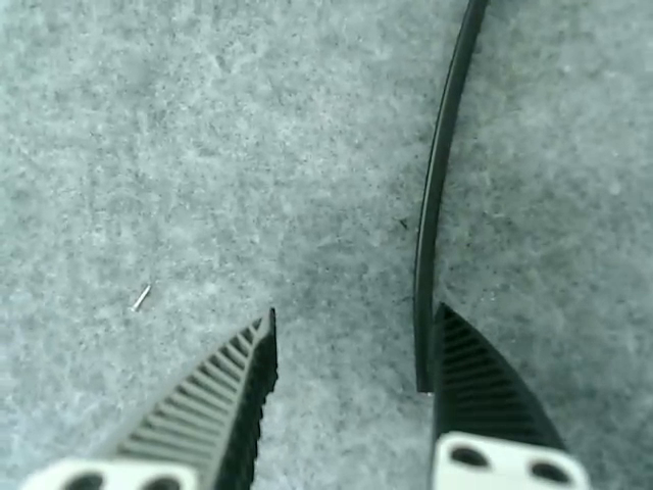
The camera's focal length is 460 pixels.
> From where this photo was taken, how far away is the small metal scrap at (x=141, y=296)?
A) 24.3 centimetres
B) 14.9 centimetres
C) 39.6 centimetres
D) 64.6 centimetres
B
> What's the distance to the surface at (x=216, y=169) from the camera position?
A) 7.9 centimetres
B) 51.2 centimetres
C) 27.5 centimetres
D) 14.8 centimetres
D
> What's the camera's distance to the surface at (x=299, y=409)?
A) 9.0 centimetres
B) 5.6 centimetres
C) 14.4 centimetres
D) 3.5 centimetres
C
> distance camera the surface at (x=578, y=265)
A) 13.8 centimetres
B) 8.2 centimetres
A
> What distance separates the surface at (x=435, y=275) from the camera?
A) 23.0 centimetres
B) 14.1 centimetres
B
